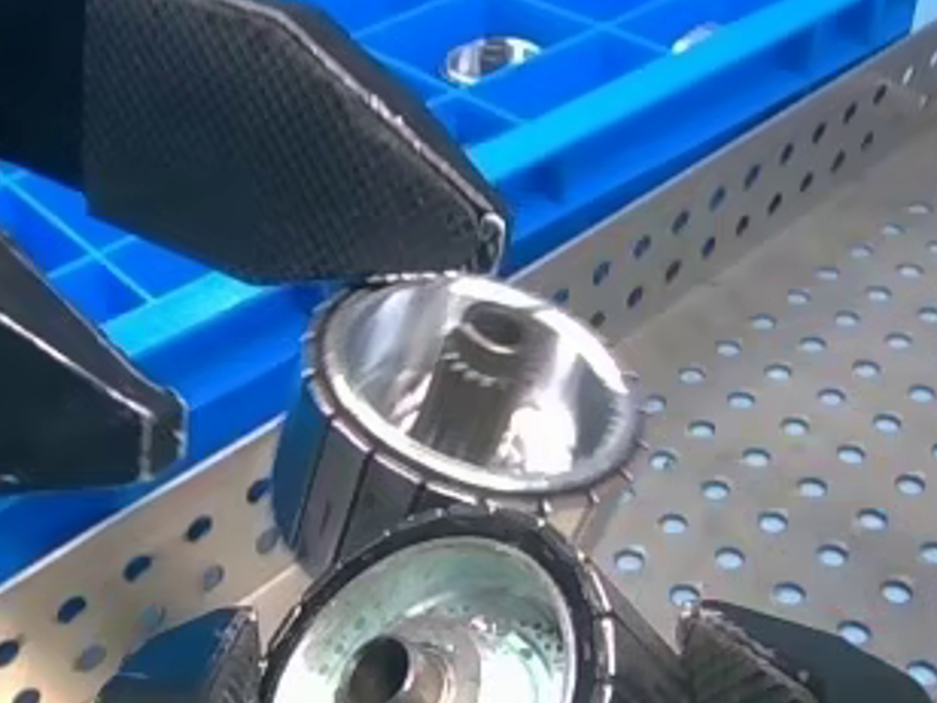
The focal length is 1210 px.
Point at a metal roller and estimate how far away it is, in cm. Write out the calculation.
Location: (448, 388)
Edge pixels: (285, 434), (633, 399)
Span in pixels = √((633 - 285)² + (434 - 399)²) = 350 px
Physical span ≈ 3.0 cm
Depth = focal length × physical span / span in pixels = 1210 × 3.0 / 350 = 10.4 cm
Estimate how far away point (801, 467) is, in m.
0.279
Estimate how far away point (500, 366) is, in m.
0.109
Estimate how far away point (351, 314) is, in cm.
11.3
